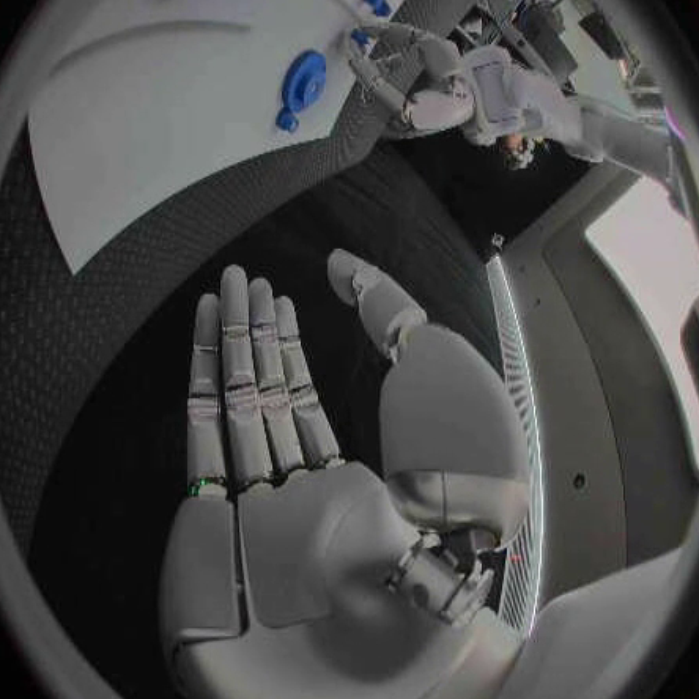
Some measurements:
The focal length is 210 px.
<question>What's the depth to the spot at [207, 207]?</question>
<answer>Around 18.0 centimeters</answer>
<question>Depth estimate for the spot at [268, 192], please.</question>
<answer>Around 28.2 centimeters</answer>
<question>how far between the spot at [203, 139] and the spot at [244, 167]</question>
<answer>Around 8.5 centimeters</answer>
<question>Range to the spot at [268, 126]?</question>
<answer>Around 17.2 centimeters</answer>
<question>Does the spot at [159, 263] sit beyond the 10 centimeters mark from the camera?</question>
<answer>Yes</answer>
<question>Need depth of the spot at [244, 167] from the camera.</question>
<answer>Around 19.4 centimeters</answer>
